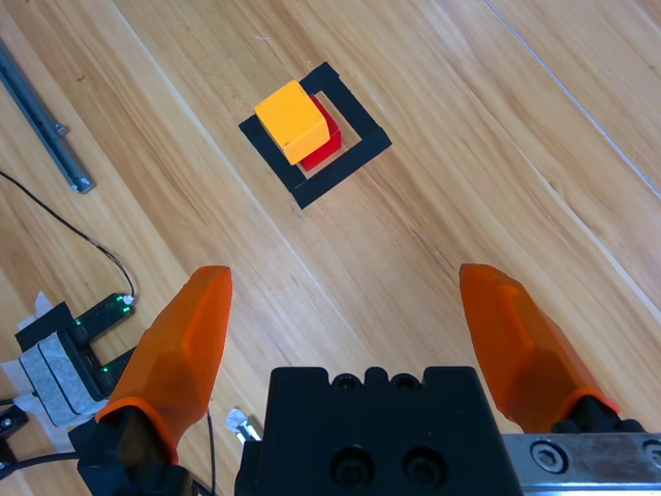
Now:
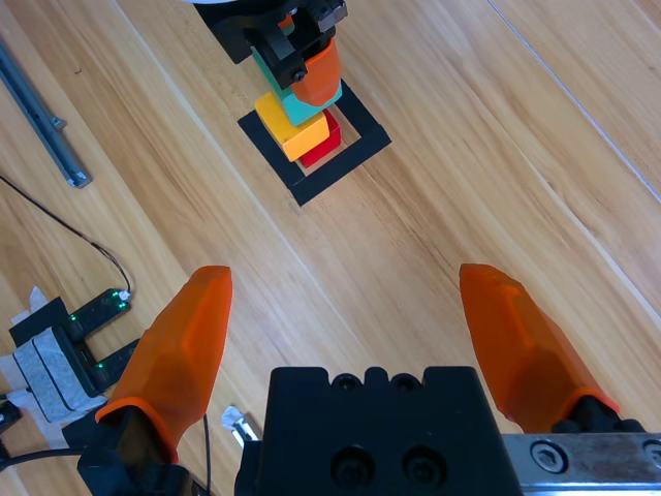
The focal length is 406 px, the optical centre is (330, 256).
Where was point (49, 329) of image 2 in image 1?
[54, 333]
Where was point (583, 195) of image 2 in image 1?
[583, 195]
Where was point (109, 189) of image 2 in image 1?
[113, 194]
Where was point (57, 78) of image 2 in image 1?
[60, 85]
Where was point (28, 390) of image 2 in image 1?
[34, 394]
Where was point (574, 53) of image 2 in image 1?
[573, 53]
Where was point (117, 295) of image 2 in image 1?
[121, 299]
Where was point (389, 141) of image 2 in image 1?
[390, 143]
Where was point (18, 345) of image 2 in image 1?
[23, 350]
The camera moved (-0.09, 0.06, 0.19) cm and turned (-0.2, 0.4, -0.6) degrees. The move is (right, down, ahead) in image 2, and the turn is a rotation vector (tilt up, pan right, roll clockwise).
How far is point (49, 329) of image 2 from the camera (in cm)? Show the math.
In image 1: (54, 333)
Lens distortion: small
Without the rotation = (54, 333) rotated by (0.2, -0.4, 0.6) degrees = (49, 329)
Parallax in x = 49 - 49 = 0 px, too small to triangulate
Estimated depth ≈ 34.8 cm
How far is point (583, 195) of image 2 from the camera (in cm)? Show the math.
In image 1: (583, 195)
Lens distortion: small
Without the rotation = (583, 195) rotated by (0.2, -0.4, 0.6) degrees = (580, 196)
Parallax in x = 580 - 583 = -3 px, too small to triangulate
Estimated depth ≈ 35.3 cm
